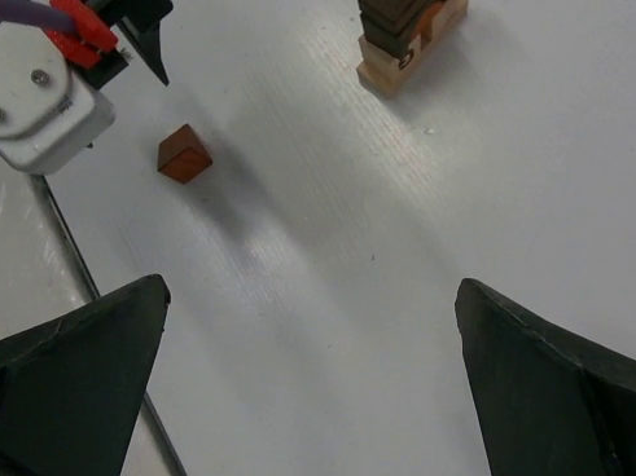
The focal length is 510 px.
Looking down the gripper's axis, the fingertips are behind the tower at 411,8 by 0.201m.
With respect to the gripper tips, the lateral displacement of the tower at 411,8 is 0.052m right.
